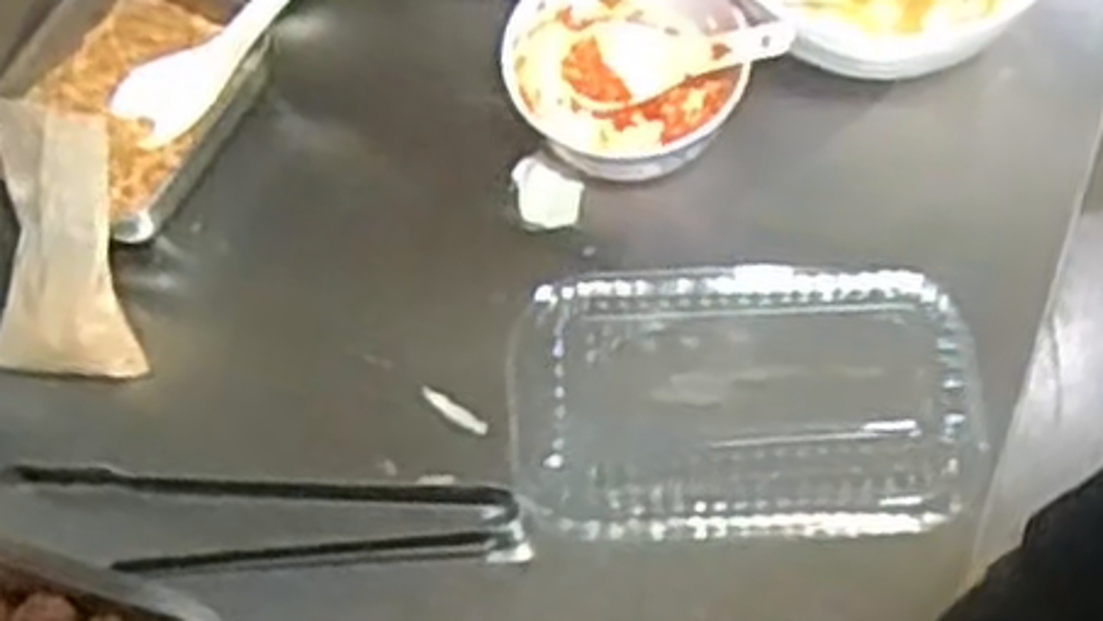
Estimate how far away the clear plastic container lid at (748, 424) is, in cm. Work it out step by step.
Opposite edges: (506, 412), (984, 396)
Actual span ≈ 21.4 cm
Apparent span = sqrt((984 - 506)^2 + (412 - 396)^2) = 478 px
Focal length ≈ 1560 px
Depth = focal length * actual span / apparent span = 1560 * 21.4 / 478 = 69.8 cm
